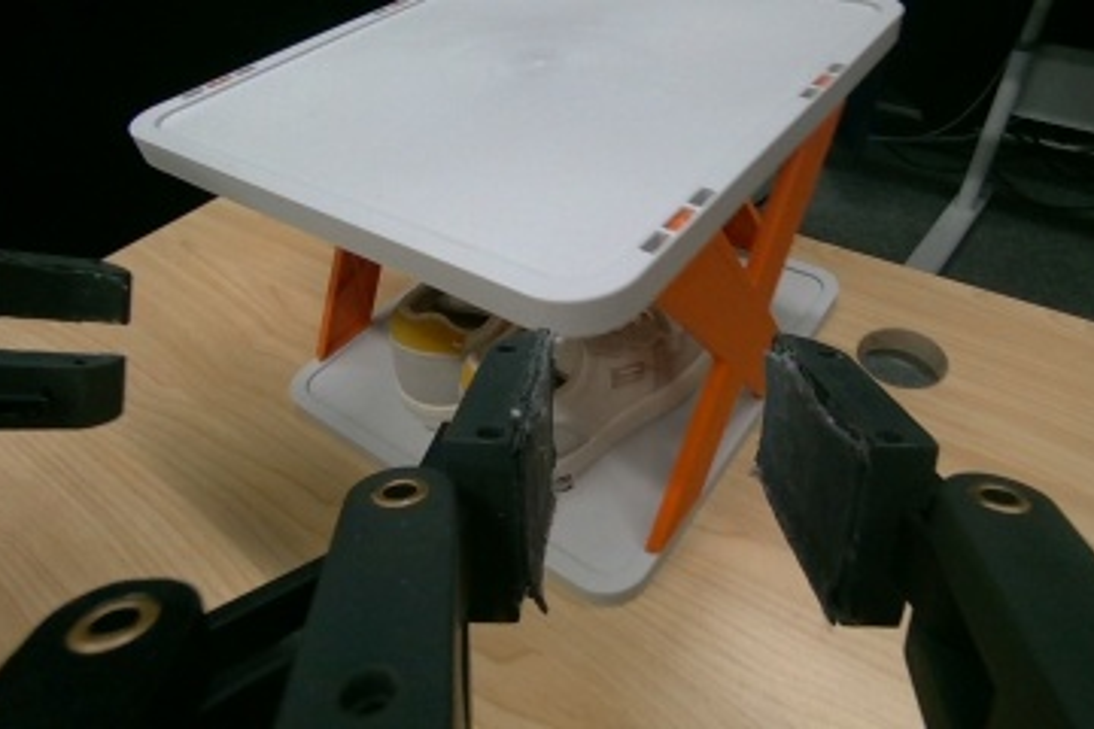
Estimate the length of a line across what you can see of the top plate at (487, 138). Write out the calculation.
Actual size ≈ 23.6 cm
Edge pixels: (156, 167), (776, 167)
Apparent size = 776 − 156 = 620 px
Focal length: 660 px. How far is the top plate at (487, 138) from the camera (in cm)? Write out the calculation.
Distance from the camera = focal length × actual size / apparent size = 660 × 23.6 / 620 = 25.1 cm
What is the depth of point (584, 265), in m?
0.18
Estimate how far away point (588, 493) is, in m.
0.32
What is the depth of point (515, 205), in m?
0.21
